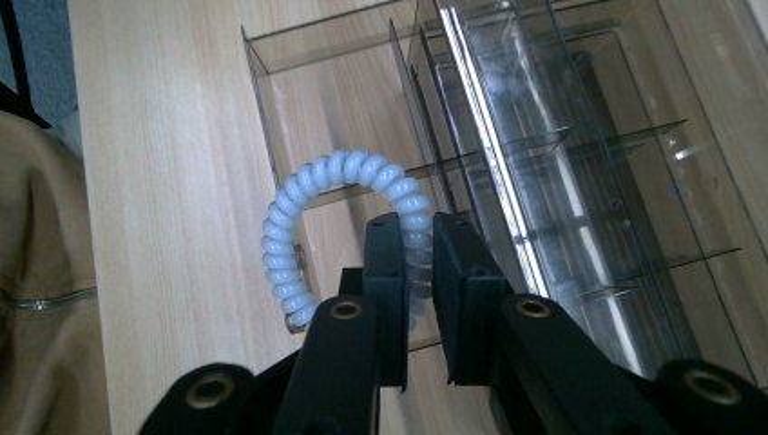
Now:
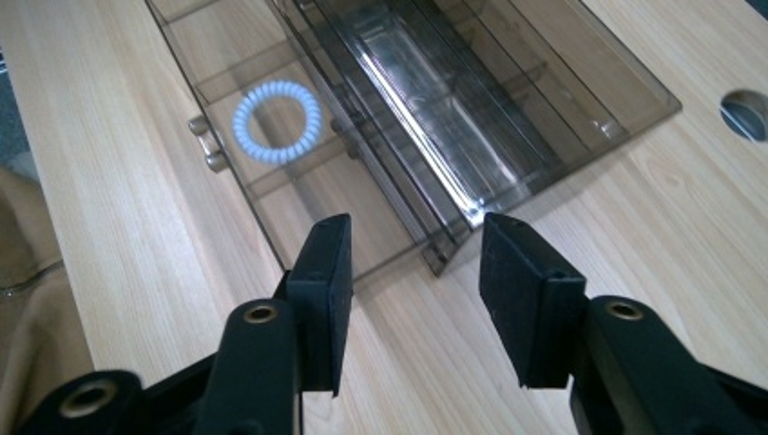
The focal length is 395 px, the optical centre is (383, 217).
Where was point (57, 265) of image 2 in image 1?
[91, 292]
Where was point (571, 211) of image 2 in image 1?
hidden
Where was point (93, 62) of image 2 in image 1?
[167, 57]
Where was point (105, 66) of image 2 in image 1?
[181, 66]
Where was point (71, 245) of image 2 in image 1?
[109, 290]
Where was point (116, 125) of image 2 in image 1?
[180, 150]
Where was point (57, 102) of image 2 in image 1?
[119, 101]
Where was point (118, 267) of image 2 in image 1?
[155, 331]
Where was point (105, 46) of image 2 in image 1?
[185, 38]
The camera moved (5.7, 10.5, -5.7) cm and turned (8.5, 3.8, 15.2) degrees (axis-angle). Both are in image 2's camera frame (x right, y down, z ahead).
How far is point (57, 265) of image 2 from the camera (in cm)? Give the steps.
Match in image 1: (91, 292)
Lens distortion: small
With the camera's turn undone = (91, 292) rotated by (-8.5, -3.8, -15.2) degrees = (72, 448)
Shift in y = 448 − 265 = 183 px
Pixels from centre = 448 − 217 = 231 px
Depth = (focal length × move down − pixels from centre × move ahead) ÷ shift = (395 × 10.5 − 231 × (-5.7)) ÷ 183 = (4147.5 − (-1316.7)) ÷ 183 = 5464.2 ÷ 183 = 29.9 cm
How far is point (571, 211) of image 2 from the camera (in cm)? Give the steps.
Match in image 1: hidden, so can't triangulate
Depth ≈ 29.0 cm
